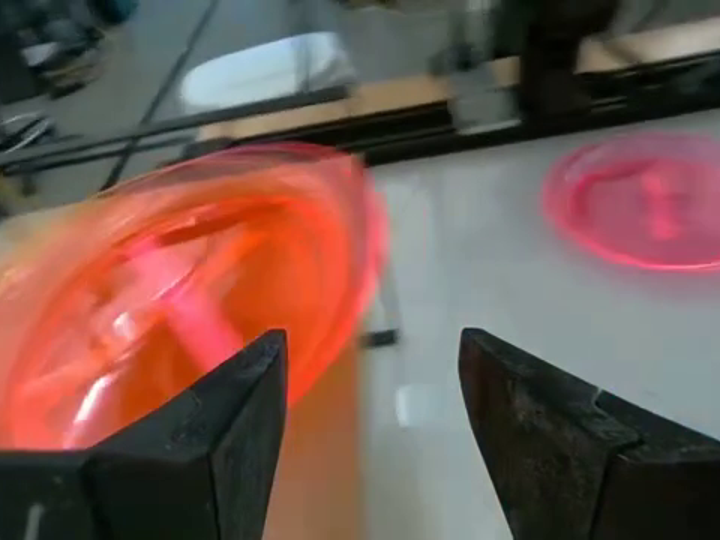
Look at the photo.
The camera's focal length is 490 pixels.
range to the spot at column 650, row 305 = 13 in
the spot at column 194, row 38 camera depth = 127 in
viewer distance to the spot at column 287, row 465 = 11 in
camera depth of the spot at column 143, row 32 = 139 in
